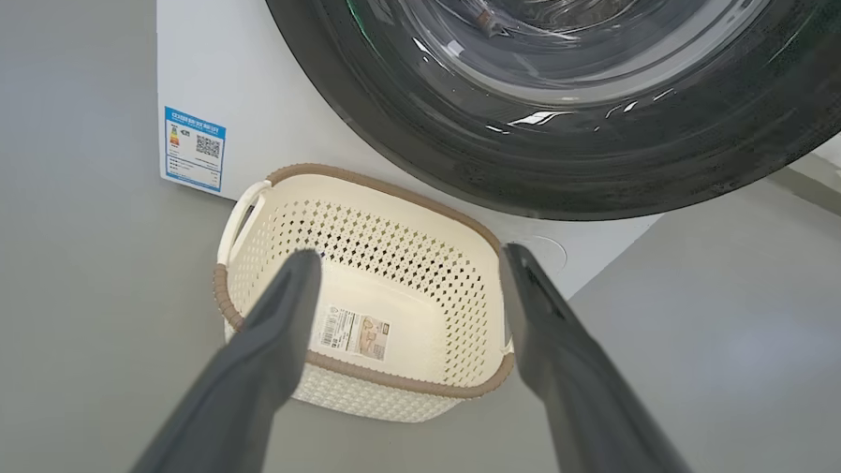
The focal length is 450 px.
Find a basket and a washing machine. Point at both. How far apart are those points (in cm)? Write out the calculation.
Basket: pixel (409, 350), depth ≈ 53.3 cm
Washing machine: pixel (559, 36), depth ≈ 40.6 cm
Gap across the image ≈ 35.9 cm
Depth gap = 53.3 − 40.6 = 12.7 cm
Distance = √(gap across the image² + depth gap²) = √(35.9² + 12.7²) = 38.1 cm
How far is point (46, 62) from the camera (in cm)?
62.8
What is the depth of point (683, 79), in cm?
37.1
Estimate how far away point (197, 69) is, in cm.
44.1
